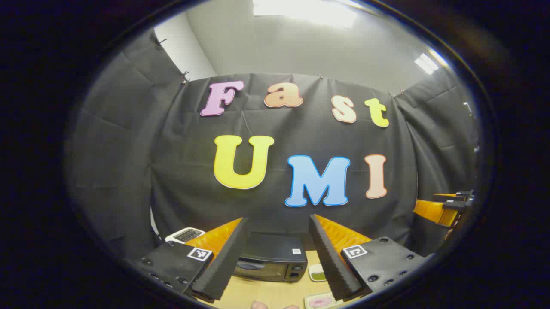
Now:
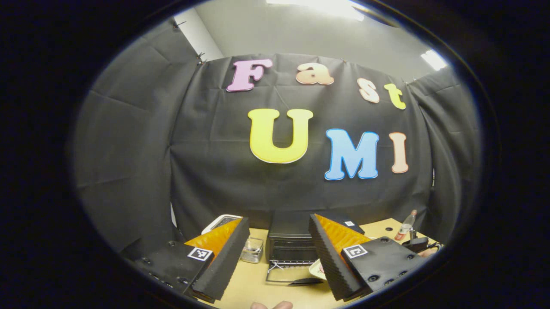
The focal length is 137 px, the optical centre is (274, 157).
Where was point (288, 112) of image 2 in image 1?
[250, 139]
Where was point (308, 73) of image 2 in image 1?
[277, 94]
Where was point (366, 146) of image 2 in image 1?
[333, 172]
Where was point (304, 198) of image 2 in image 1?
[264, 221]
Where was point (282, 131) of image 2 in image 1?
[243, 157]
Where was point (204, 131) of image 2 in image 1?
[179, 153]
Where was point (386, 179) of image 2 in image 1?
[358, 205]
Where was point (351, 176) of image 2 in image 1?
[315, 203]
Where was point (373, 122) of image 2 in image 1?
[346, 144]
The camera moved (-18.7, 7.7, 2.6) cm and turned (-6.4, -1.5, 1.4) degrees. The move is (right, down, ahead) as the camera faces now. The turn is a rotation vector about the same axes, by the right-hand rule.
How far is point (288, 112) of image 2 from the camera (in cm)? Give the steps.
Match in image 1: (250, 139)
Lens distortion: too large to triangulate
Estimated depth ≈ 70.1 cm
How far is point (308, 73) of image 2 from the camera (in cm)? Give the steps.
Match in image 1: (277, 94)
Lens distortion: too large to triangulate
Estimated depth ≈ 71.8 cm
